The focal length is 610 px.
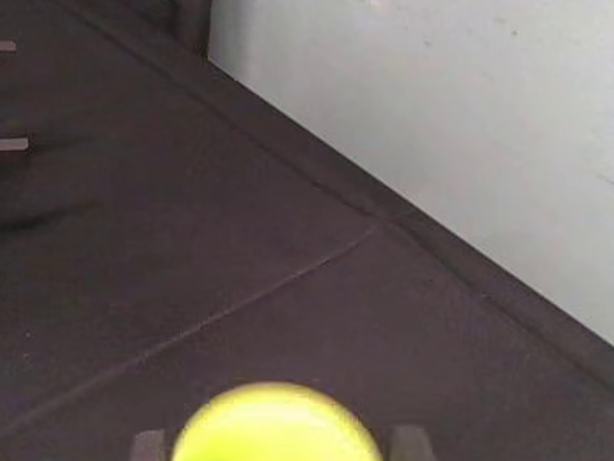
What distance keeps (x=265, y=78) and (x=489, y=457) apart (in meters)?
0.814

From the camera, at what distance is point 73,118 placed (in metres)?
0.526

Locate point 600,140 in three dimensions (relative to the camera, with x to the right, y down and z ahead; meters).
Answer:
(0.287, -0.087, 0.638)

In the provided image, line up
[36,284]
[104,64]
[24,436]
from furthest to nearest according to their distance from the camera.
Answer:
1. [104,64]
2. [36,284]
3. [24,436]

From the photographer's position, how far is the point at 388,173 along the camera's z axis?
0.883 m

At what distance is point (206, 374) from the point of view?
0.342 m

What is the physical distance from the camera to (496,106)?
0.717 m

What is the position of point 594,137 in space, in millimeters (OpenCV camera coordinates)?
(283, -91, 643)

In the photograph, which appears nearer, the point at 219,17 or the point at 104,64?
the point at 104,64

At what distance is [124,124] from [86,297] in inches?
8.22

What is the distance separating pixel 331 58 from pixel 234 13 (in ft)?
0.805

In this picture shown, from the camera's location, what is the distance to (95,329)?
1.161ft

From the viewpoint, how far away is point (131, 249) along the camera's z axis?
0.412 meters

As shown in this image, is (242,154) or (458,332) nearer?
(458,332)

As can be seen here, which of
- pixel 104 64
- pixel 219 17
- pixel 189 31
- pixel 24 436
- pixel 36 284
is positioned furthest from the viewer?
pixel 219 17

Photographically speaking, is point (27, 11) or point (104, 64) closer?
point (104, 64)

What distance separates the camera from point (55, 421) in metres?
0.304

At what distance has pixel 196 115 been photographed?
556 millimetres

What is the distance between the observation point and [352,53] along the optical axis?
2.828 ft

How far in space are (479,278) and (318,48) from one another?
0.569 meters

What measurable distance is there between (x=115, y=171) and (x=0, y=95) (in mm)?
163

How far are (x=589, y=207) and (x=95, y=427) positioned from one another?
55.7cm

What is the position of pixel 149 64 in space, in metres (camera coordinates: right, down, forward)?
(-0.161, -0.170, 0.620)
